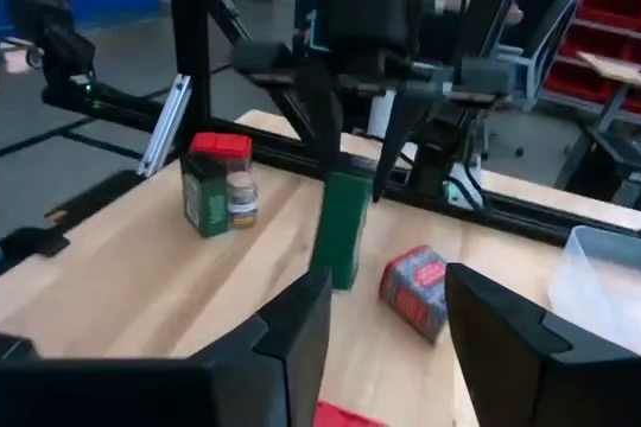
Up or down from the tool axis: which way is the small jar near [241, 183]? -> down
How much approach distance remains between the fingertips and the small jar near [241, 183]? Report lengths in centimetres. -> about 32.2cm
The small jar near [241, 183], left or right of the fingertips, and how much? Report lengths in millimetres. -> left 133mm
